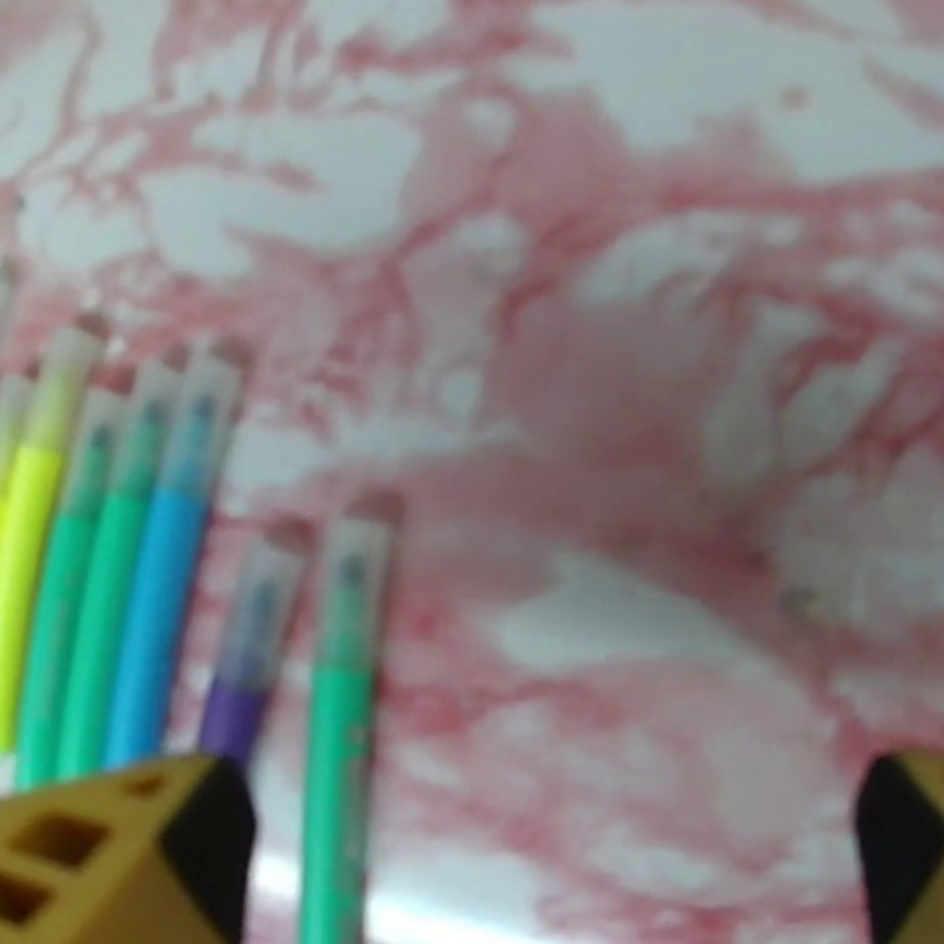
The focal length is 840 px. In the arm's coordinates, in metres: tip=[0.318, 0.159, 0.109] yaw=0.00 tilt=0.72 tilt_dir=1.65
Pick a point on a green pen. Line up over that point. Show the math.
Green pen: at (359, 544)
Going straight down, the gripper lands at: (602, 714)
Offset right in the picture: about -0.059 m
Offset up in the picture: about 0.041 m
Picture right, in the arm's axes = (cos(yaw), sin(yaw)) = (cos(0.00), sin(0.00)) = (1.000, 0.000)
Picture up, in the arm's axes = (-sin(yaw), cos(yaw)) = (0.000, 1.000)
Move = offset right * picture right + offset up * picture up = -0.059 * (1.000, 0.000) + 0.041 * (0.000, 1.000) = (-0.059, 0.041) m
Target = tip + move = (0.318, 0.159) + (-0.059, 0.041) = (0.259, 0.200) m
Length of the move = sqrt((-0.059)^2 + 0.041^2) = 0.072 m
Lined up to begin with (within 0.02 m)? 0.072 >= 0.02, so no
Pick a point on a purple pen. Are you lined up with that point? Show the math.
Purple pen: at (269, 574)
Going straight down, the gripper lands at: (602, 714)
Offset right in the picture: about -0.082 m
Offset up in the picture: about 0.033 m
Picture right, in the arm's axes = (cos(yaw), sin(yaw)) = (cos(0.00), sin(0.00)) = (1.000, 0.000)
Picture up, in the arm's axes = (-sin(yaw), cos(yaw)) = (0.000, 1.000)
Move = offset right * picture right + offset up * picture up = -0.082 * (1.000, 0.000) + 0.033 * (0.000, 1.000) = (-0.082, 0.033) m
Target = tip + move = (0.318, 0.159) + (-0.082, 0.033) = (0.236, 0.192) m
Length of the move = sqrt((-0.082)^2 + 0.033^2) = 0.088 m
Lined up (within 0.02 m)? 0.088 >= 0.02, so no
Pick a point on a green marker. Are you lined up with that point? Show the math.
Green marker: at (70, 540)
Going straight down, the gripper lands at: (602, 714)
Offset right in the picture: about -0.141 m
Offset up in the picture: about 0.038 m
Picture right, in the arm's axes = (cos(yaw), sin(yaw)) = (cos(0.00), sin(0.00)) = (1.000, 0.000)
Picture up, in the arm's axes = (-sin(yaw), cos(yaw)) = (0.000, 1.000)
Move = offset right * picture right + offset up * picture up = -0.141 * (1.000, 0.000) + 0.038 * (0.000, 1.000) = (-0.141, 0.038) m
Target = tip + move = (0.318, 0.159) + (-0.141, 0.038) = (0.177, 0.197) m
Length of the move = sqrt((-0.141)^2 + 0.038^2) = 0.146 m
Lined up (within 0.02 m)? 0.146 >= 0.02, so no
